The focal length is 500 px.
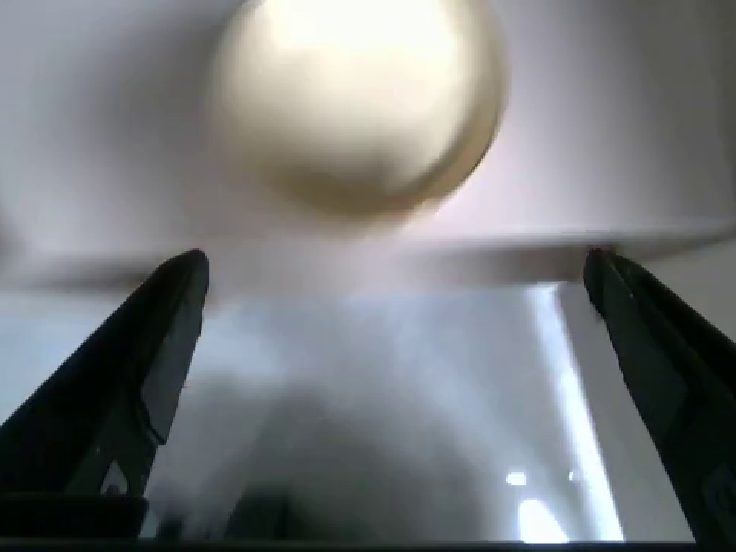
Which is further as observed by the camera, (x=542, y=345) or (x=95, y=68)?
(x=542, y=345)

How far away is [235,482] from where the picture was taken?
0.665 meters

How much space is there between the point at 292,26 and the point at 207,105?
5.4 centimetres

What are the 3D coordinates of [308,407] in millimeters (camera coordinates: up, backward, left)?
(-175, -670, 79)

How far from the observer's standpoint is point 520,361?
2.164 feet

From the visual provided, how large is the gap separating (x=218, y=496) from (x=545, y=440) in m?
0.434

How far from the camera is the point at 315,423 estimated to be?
26.34 inches

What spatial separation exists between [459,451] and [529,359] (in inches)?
5.95

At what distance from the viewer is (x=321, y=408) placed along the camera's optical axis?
0.670m

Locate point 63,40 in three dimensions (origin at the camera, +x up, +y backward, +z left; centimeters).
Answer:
(10.8, -22.8, 14.0)

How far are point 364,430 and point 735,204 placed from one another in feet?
1.682

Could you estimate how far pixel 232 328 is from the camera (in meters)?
0.678

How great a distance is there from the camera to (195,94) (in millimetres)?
236

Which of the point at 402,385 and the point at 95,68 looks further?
the point at 402,385

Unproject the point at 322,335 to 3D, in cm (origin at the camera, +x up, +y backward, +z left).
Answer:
(-7.9, -67.3, 6.1)

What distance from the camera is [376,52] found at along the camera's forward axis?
235mm

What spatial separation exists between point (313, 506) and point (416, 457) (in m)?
0.149

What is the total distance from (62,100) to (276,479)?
557 mm

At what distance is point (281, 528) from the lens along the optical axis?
64.3cm

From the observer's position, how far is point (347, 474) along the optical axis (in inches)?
26.01
